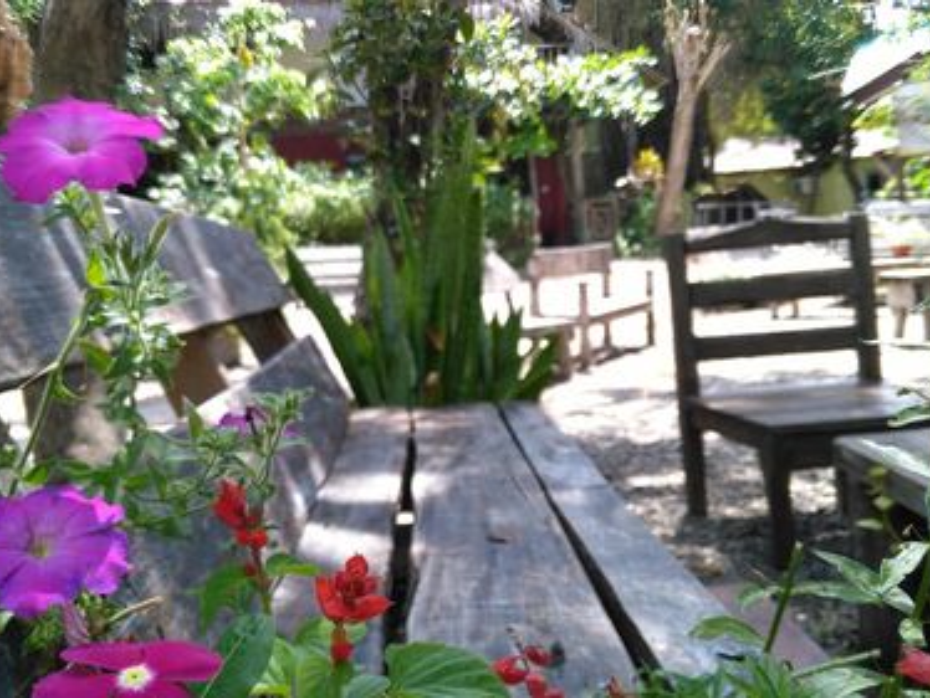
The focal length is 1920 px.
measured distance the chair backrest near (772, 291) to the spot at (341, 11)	2.90 m
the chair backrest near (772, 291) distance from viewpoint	4.85 m
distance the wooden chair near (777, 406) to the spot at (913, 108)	2.64 m
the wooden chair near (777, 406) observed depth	4.58 m
